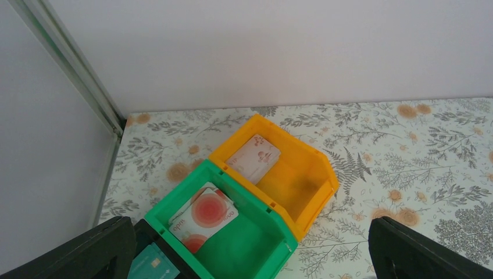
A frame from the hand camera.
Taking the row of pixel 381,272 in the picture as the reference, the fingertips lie above it.
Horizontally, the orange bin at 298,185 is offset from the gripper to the right.
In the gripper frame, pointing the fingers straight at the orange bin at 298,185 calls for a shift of 8 centimeters to the right and 19 centimeters down.
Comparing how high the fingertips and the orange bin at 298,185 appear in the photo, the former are lower.
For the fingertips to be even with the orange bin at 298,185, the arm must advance 30 centimeters.
